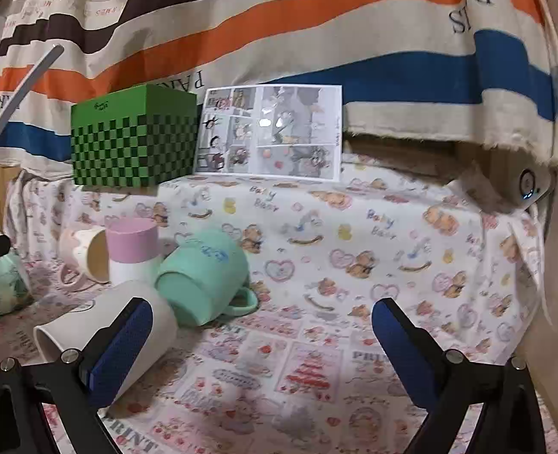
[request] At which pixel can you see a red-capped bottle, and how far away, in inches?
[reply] No red-capped bottle in view, so I can't say.
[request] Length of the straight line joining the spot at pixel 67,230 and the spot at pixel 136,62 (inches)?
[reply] 11.8 inches
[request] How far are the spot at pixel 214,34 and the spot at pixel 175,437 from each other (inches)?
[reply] 21.4 inches
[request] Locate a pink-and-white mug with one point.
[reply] 85,254
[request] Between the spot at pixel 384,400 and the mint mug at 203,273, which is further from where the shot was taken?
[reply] the mint mug at 203,273
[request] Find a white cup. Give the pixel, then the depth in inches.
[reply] 79,324, 5.4 inches
